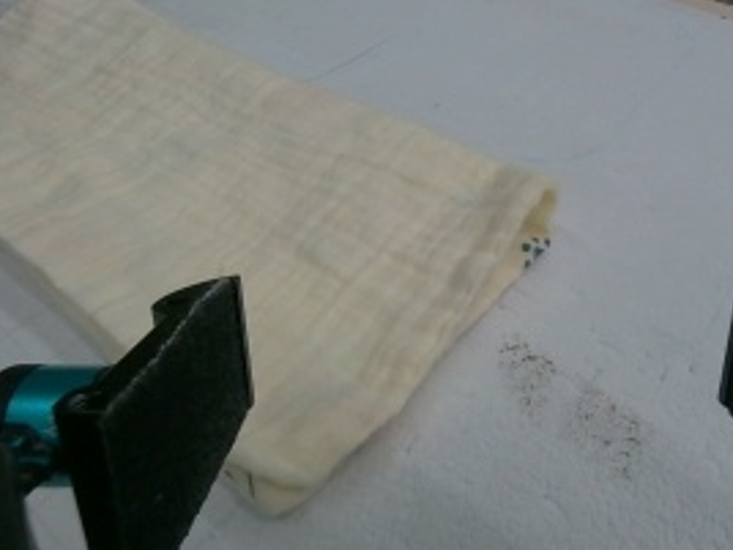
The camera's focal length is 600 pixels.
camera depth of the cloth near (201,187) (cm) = 24.2
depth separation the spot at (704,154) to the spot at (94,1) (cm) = 7.8
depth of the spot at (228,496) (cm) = 15.5
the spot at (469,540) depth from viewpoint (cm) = 14.3
